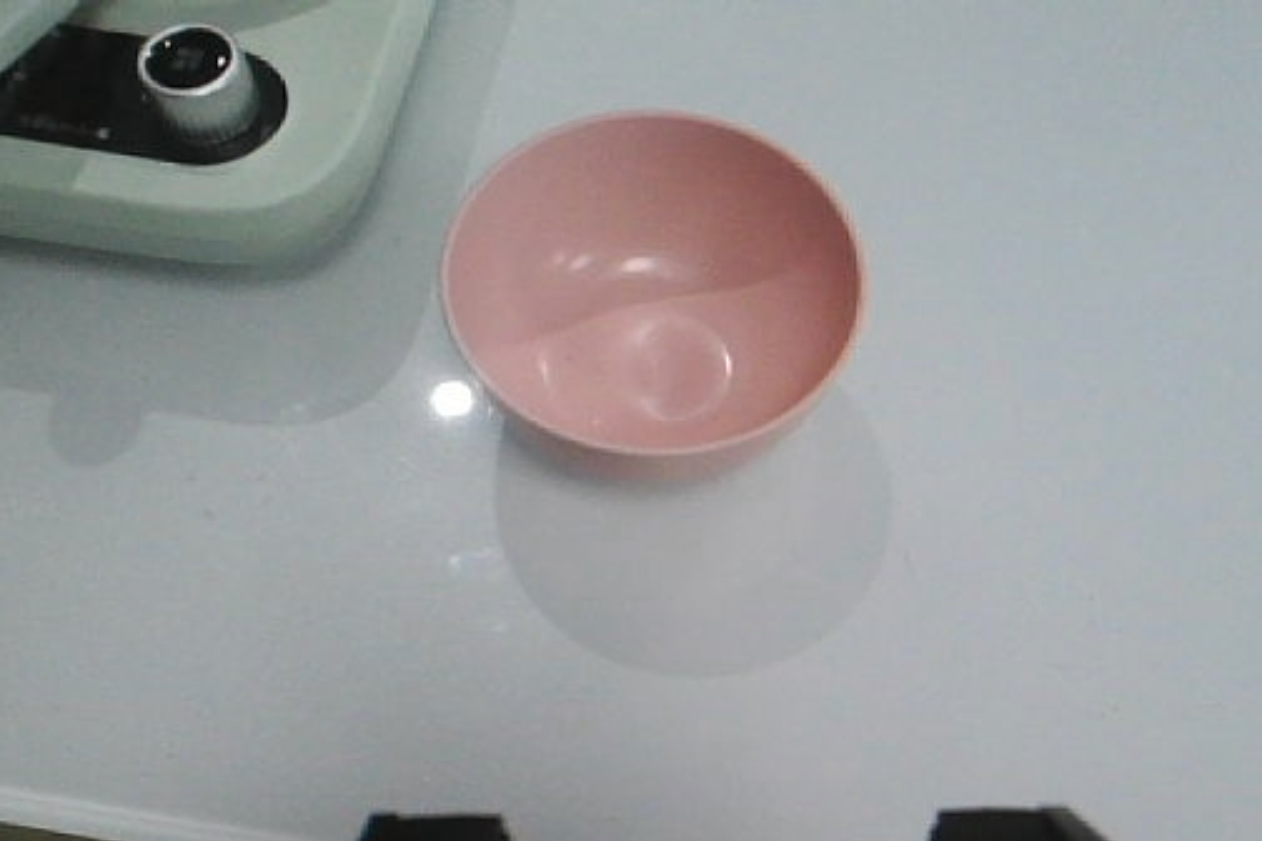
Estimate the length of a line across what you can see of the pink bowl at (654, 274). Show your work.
True size ≈ 13.4 cm
Edges: (444, 284), (862, 284)
Size in the image = 862 − 444 = 418 px
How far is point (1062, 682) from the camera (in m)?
0.403
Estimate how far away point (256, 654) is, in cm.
39.5
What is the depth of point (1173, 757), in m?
0.394
